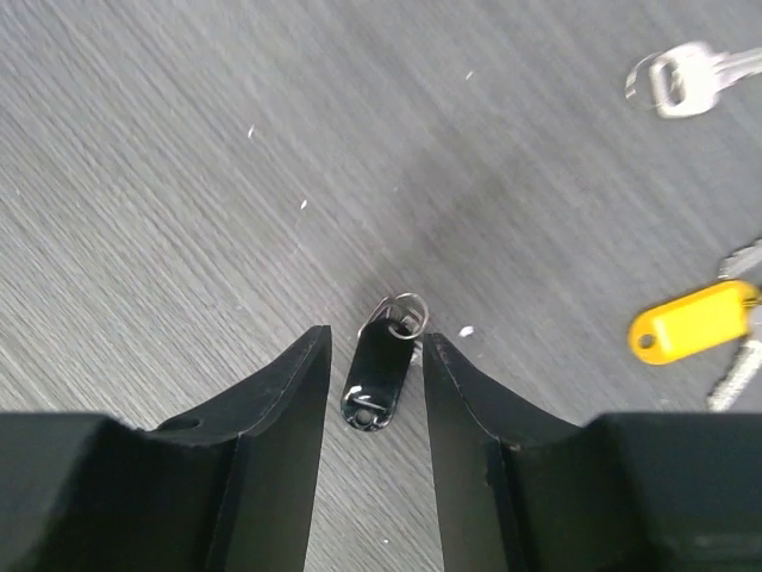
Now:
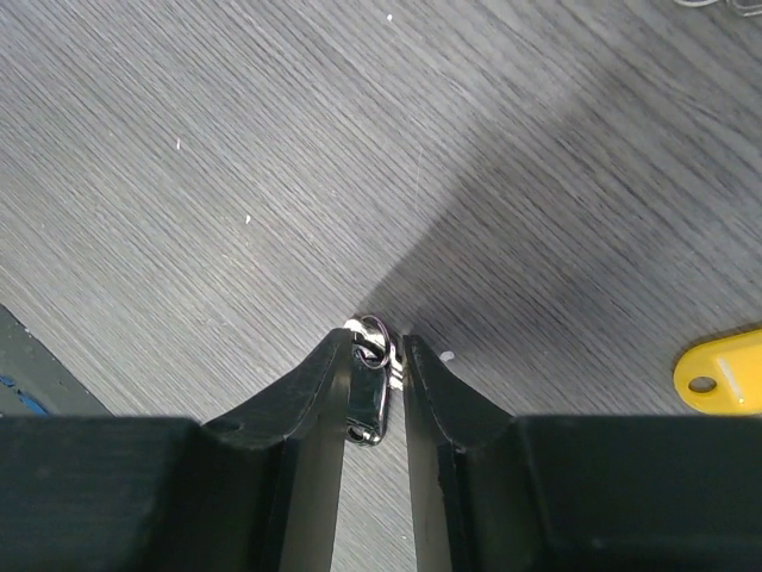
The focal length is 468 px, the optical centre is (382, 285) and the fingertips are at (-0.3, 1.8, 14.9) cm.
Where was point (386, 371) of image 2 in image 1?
[410, 347]
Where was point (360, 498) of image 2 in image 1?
[344, 501]
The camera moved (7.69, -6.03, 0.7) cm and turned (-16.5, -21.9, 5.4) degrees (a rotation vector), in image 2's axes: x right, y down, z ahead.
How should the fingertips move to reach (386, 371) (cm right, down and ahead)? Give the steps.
Match in image 1: (410, 347)
Lens distortion: small
Without the rotation = (410, 347) rotated by (16.5, 21.9, -5.4) degrees = (605, 197)
Shift in x = 605 − 386 = 219 px
Pixels from centre = 605 − 382 = 223 px
Depth = (focal length × move right − pixels from centre × move ahead) ÷ shift = (468 × 7.69 − 223 × 0.7) ÷ 219 = (3598.92 − 156.1) ÷ 219 = 3442.82 ÷ 219 = 15.7 cm
Right of the camera = (x − centre x) × depth ÷ focal length = (386 − 382) × 15.7 ÷ 468 = 0.1 cm
Down from the camera = (y − centre y) × depth ÷ focal length = (371 − 285) × 15.7 ÷ 468 = 2.9 cm
From the fingertips = (right, down, depth) − fingertips = (0.1, 2.9, 15.7) − (-0.3, 1.8, 14.9) = (0.4, 1.1, 0.8) cm
Between the fingers? maybe
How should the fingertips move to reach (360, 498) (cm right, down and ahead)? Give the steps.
Match in image 1: (344, 501)
Lens distortion: small
Without the rotation = (344, 501) rotated by (16.5, 21.9, -5.4) degrees = (538, 352)
Shift in x = 538 − 360 = 178 px
Pixels from centre = 538 − 382 = 156 px
Depth = (focal length × move right − pixels from centre × move ahead) ÷ shift = (468 × 7.69 − 156 × 0.7) ÷ 178 = (3598.92 − 109.2) ÷ 178 = 3489.72 ÷ 178 = 19.6 cm
Right of the camera = (x − centre x) × depth ÷ focal length = (360 − 382) × 19.6 ÷ 468 = -0.9 cm
Down from the camera = (y − centre y) × depth ÷ focal length = (498 − 285) × 19.6 ÷ 468 = 8.9 cm
From the fingertips = (right, down, depth) − fingertips = (-0.9, 8.9, 19.6) − (-0.3, 1.8, 14.9) = (-0.6, 7.1, 4.7) cm
Between the fingers? no
